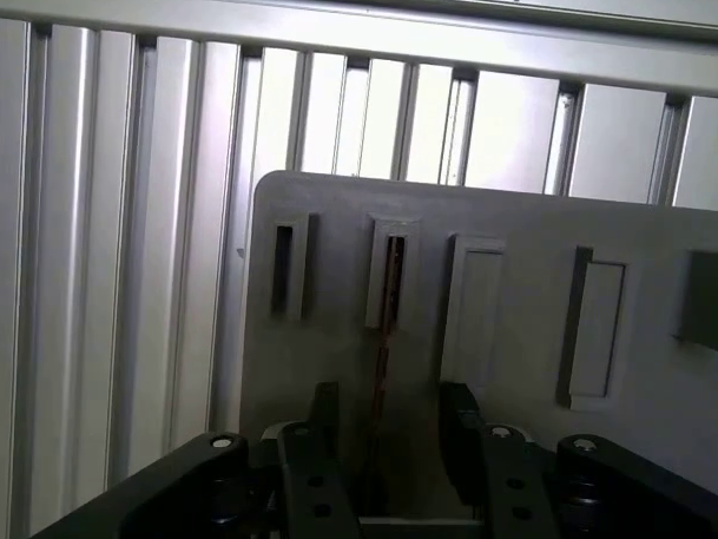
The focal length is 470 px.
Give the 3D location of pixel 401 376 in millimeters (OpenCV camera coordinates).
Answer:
(15, 39, 170)

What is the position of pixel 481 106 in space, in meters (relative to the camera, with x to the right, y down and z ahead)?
(0.045, -0.060, 0.171)

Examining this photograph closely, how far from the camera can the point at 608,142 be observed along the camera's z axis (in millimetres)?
172

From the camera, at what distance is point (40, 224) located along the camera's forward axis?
0.178 m

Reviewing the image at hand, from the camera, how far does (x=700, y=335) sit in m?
0.161

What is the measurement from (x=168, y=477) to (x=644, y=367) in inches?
6.51

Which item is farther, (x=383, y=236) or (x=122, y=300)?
(x=122, y=300)

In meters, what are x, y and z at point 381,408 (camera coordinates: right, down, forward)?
(0.008, 0.051, 0.170)

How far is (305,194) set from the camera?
16.6 cm

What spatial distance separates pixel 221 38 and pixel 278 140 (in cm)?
4.3

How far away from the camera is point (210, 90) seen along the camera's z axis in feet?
0.565

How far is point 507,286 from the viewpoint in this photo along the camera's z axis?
0.168 metres

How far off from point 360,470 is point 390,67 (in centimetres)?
15.0

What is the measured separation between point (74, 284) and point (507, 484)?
0.560 feet

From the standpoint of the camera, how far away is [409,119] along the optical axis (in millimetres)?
173

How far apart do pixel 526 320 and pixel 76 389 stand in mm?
178

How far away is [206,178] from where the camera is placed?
0.575 feet

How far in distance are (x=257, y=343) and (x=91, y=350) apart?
0.229 feet

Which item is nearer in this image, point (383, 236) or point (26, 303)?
point (383, 236)

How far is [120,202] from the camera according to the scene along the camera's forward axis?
0.176 meters
